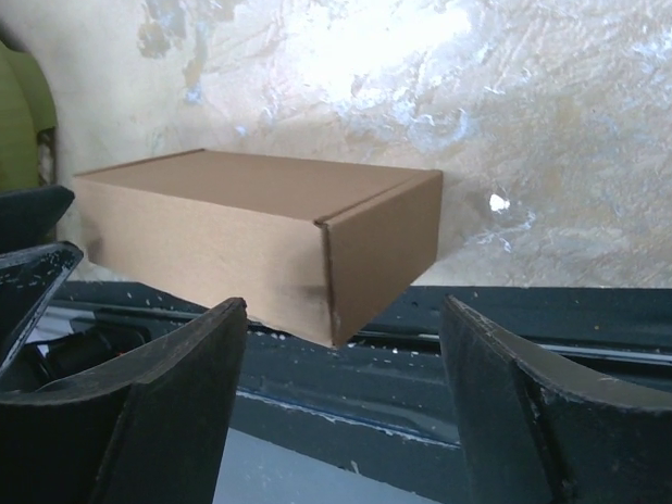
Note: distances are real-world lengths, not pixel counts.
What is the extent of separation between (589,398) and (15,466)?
76 mm

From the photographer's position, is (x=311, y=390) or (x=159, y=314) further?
(x=159, y=314)

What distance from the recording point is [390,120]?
0.213m

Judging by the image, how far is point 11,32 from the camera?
1.353 ft

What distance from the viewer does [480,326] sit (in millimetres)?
111

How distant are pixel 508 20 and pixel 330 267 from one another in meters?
0.123

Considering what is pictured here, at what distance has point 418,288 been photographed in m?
0.243

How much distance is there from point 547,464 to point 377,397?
221 mm

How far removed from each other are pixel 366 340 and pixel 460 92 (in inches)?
6.25

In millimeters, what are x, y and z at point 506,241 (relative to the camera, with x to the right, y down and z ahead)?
(80, -5, 200)

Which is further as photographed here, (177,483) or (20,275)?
(20,275)

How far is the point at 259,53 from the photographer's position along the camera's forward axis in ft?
0.811

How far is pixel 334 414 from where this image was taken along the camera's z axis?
12.29 inches

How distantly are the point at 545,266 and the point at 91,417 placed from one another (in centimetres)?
18.7

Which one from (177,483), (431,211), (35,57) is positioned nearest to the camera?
(177,483)

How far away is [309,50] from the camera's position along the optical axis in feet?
0.745

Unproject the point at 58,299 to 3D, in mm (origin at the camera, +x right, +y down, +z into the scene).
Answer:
(-398, 68, 613)

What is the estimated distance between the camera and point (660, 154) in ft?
0.505

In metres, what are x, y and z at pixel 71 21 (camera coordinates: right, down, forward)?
(-0.214, -0.187, 0.348)

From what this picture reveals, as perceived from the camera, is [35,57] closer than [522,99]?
No

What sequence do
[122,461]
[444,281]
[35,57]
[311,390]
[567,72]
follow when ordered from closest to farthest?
[122,461] < [567,72] < [444,281] < [311,390] < [35,57]

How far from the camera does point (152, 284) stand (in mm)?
220

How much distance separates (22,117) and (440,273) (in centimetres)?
40.3
